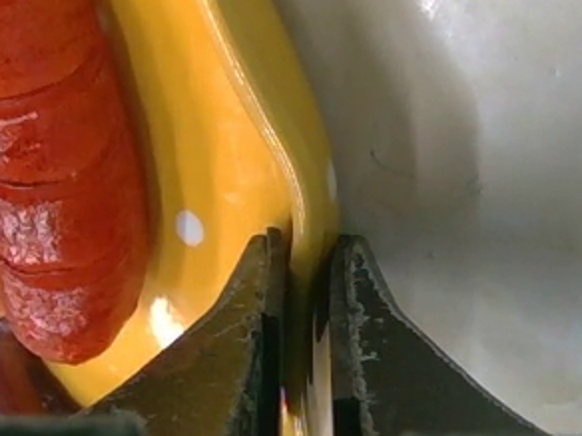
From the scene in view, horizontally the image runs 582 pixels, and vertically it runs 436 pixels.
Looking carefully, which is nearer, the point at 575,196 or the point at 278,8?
the point at 575,196

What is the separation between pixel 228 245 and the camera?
0.15 meters

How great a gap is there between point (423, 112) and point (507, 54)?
17 mm

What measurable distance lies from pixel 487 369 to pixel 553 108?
47 millimetres

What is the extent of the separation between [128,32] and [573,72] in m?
0.08

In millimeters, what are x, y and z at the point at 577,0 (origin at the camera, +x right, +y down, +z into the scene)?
(39, -29, 112)

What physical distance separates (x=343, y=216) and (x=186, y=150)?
3.0cm

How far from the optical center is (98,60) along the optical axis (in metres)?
0.14

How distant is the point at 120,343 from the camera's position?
18.1cm

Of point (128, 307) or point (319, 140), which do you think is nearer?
point (319, 140)

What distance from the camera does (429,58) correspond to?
0.13 meters

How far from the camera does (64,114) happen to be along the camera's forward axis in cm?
14.1

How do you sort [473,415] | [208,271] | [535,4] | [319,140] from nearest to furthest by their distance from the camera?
[473,415], [535,4], [319,140], [208,271]

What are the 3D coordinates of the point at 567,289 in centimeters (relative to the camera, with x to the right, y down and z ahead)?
(4.2, 1.1, 12.9)

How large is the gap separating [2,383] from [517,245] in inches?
4.48

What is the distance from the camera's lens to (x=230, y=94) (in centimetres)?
14.0

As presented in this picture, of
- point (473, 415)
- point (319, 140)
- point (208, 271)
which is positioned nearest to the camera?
point (473, 415)

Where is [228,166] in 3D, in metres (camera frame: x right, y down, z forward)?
(-0.010, -0.009, 0.147)

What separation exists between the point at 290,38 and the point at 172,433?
0.09 m

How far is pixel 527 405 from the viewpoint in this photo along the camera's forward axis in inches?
5.58

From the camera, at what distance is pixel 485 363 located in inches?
5.67

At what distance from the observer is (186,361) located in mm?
93
